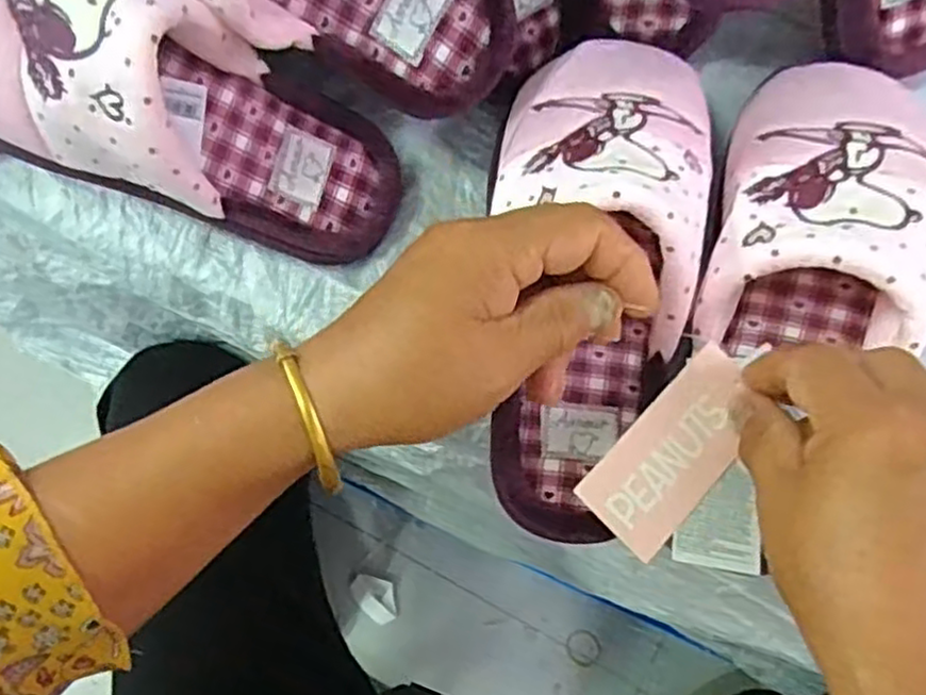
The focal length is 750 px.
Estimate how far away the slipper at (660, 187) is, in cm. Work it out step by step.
Edge pixels: (626, 41), (543, 539)
Real size across the view ≈ 22.0 cm
Apparent size = √((626 − 543)² + (539 − 41)²) = 505 px
Distance = focal length × real size / apparent size = 750 × 22.0 / 505 = 32.7 cm
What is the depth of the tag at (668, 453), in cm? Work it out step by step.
Edge pixels: (743, 363), (601, 522)
Real size across the view ≈ 9.3 cm
Apparent size = √((743 − 601)² + (522 − 363)²) = 213 px
Distance = focal length × real size / apparent size = 750 × 9.3 / 213 = 32.7 cm
